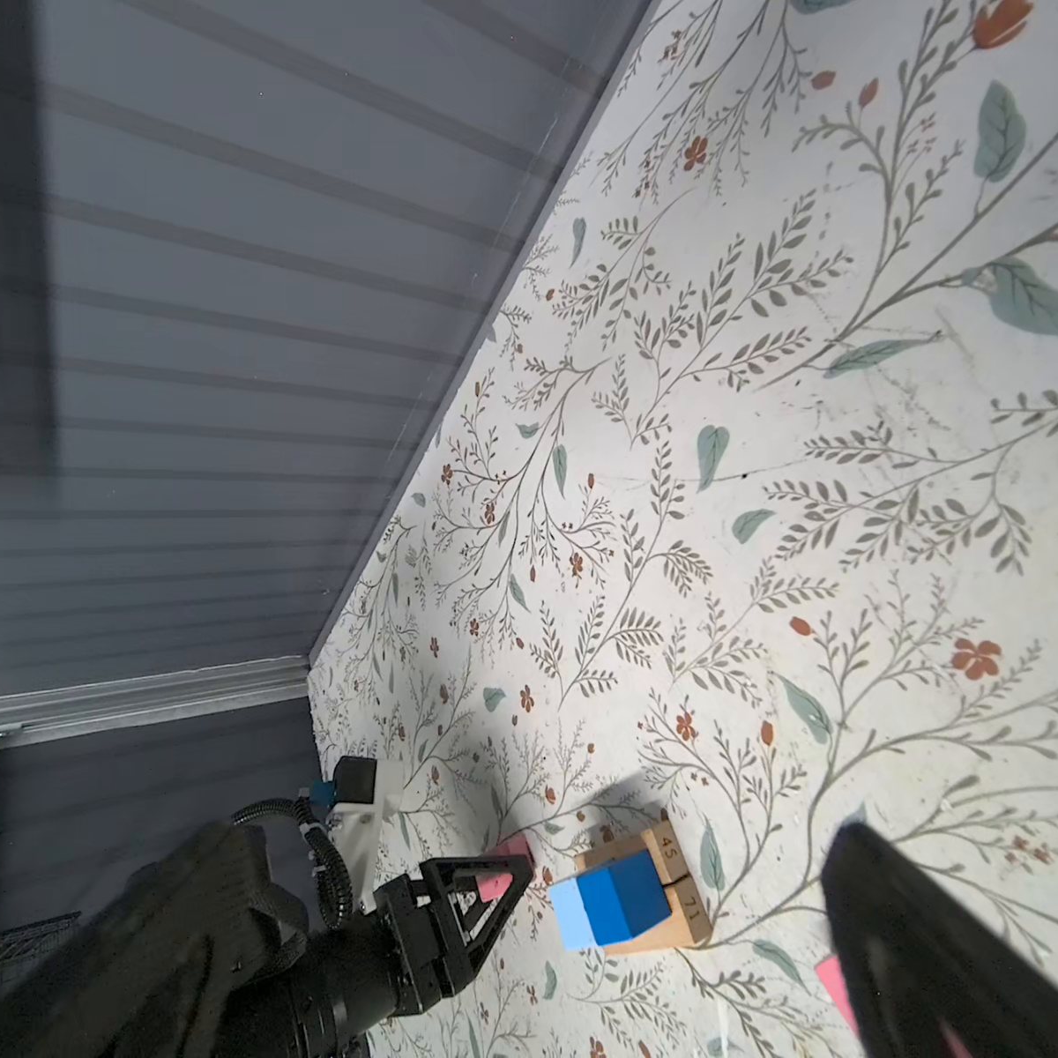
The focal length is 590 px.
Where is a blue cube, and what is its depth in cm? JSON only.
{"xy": [623, 897], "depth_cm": 28.9}
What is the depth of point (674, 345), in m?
0.31
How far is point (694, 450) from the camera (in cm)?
30.4
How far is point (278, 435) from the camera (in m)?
0.53
